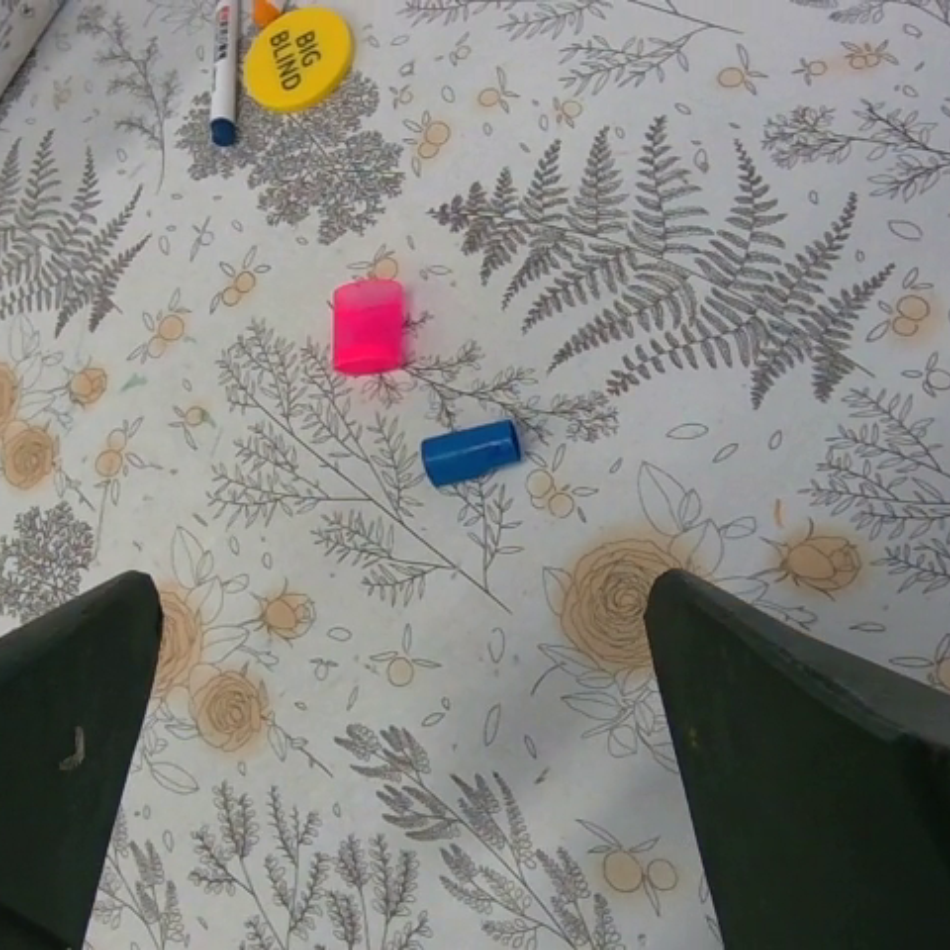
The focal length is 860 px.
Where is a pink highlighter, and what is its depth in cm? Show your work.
Location: (371, 297)
Opposite edges: (366, 282), (369, 373)
Size in the image = sqrt((369 - 366)^2 + (373 - 282)^2) = 91 px
True size ≈ 3.3 cm
Depth = focal length * true size / size in the image = 860 * 3.3 / 91 = 31.2 cm
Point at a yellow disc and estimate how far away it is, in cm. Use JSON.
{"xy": [301, 48], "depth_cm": 36.4}
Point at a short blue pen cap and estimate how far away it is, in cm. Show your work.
Location: (475, 450)
Opposite edges: (425, 464), (517, 442)
Size in the image = sqrt((517 - 425)^2 + (464 - 442)^2) = 95 px
True size ≈ 3.1 cm
Depth = focal length * true size / size in the image = 860 * 3.1 / 95 = 28.1 cm
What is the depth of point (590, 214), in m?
0.303
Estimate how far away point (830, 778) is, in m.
0.086
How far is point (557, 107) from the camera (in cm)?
32.0
